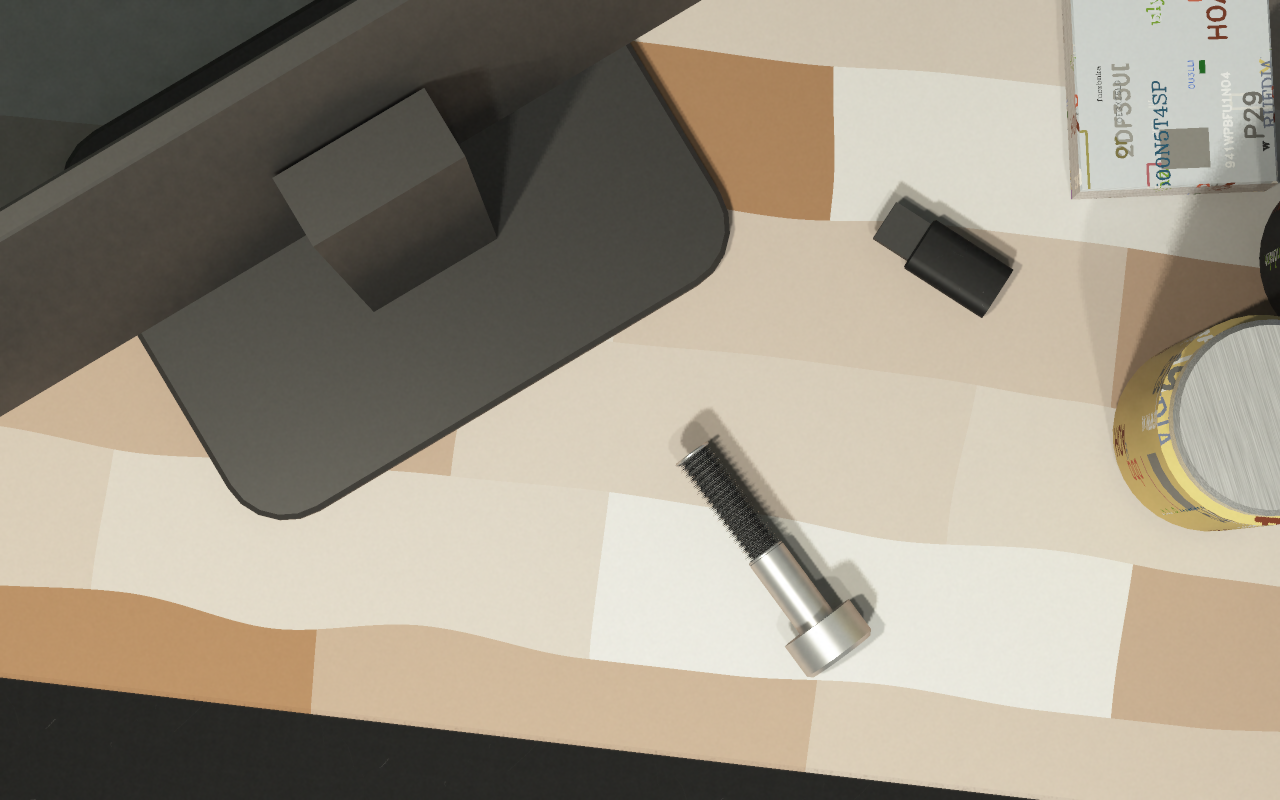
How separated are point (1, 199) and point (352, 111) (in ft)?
1.12

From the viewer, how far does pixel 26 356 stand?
1.24 meters

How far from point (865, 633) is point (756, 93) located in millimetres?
213

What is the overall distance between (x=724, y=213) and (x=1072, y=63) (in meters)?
0.14

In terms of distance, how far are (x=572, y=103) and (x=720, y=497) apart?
162 millimetres

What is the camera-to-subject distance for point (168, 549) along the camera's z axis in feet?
4.72

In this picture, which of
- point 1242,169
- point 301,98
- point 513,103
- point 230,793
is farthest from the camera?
point 230,793

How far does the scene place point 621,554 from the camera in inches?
56.63

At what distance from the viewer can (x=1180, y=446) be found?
1.29 meters

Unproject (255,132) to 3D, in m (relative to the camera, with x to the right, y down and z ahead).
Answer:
(-0.111, -0.077, 1.080)

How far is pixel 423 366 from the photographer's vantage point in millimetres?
1432

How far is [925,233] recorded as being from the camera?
4.696ft

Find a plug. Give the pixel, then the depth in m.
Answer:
(944,259), 1.430 m

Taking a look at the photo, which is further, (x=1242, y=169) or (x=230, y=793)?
(x=230, y=793)

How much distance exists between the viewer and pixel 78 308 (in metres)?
1.20

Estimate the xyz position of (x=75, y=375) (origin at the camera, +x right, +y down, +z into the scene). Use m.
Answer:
(-0.217, -0.009, 1.442)

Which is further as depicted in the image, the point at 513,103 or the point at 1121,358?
the point at 1121,358

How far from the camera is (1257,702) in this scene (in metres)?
1.44
